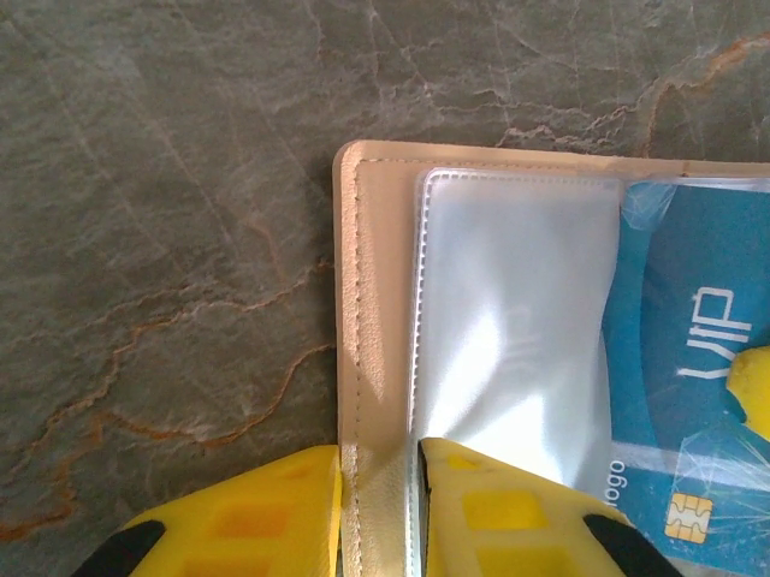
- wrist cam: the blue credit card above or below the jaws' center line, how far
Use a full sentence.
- Looking through the wrist camera, the vertical separation between the gripper's forward line and the blue credit card is 1 inch up.
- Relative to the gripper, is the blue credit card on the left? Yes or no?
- no
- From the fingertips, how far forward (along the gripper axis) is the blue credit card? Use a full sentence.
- The blue credit card lies ahead of the gripper tips, along the gripper axis, by 1 inch.
